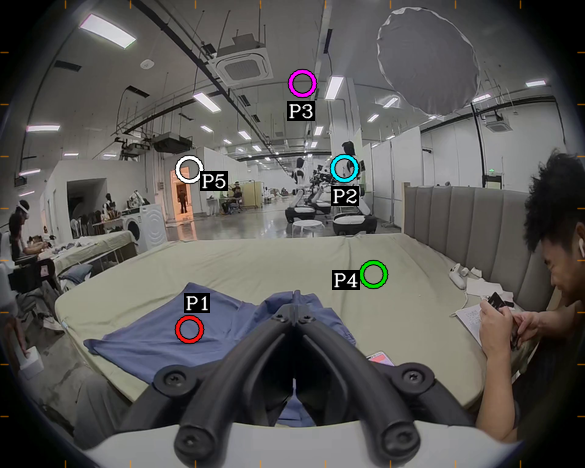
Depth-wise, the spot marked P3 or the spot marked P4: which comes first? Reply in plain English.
Between the spot marked P3 and the spot marked P4, the lens is nearest to the spot marked P4.
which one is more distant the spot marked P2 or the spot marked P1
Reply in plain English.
Checking the spot marked P2 against the spot marked P1, the farther from the camera turns out to be the spot marked P2.
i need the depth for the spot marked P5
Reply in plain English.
From the viewpoint of this photo, the spot marked P5 is 656 centimeters away.
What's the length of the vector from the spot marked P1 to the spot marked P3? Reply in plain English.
The estimated distance from the spot marked P3 to the spot marked P1 is 779 centimeters.
